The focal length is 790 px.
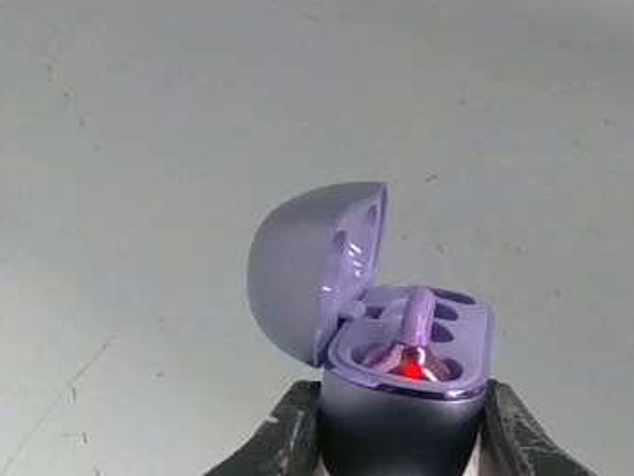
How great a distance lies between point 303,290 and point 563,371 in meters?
0.26

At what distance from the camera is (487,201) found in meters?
0.39

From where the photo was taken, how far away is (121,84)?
0.40m

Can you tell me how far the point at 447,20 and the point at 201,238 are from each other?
0.18 m

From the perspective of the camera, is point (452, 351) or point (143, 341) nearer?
point (452, 351)

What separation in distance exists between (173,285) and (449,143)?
0.15 m

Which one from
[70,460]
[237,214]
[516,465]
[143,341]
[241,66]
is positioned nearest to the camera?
[516,465]

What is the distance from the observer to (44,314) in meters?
0.35

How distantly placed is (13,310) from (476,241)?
0.692 feet

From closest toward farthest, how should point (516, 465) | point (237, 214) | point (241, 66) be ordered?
point (516, 465) < point (237, 214) < point (241, 66)

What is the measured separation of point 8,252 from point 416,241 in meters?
0.18

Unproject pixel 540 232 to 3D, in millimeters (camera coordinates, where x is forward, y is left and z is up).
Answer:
(388, -113, 3)

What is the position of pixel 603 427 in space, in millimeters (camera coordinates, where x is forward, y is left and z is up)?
(351, -136, -89)

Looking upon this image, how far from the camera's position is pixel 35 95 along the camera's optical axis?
0.39 meters

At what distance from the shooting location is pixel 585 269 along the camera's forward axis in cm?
38.3

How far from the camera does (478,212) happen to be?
0.39 metres

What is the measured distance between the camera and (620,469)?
0.34 meters

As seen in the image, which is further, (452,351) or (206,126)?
(206,126)

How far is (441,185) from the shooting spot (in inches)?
15.47

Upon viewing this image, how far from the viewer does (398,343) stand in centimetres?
13.0

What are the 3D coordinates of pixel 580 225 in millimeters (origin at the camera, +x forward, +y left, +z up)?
(392, -136, 7)

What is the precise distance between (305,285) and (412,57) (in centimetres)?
31.3
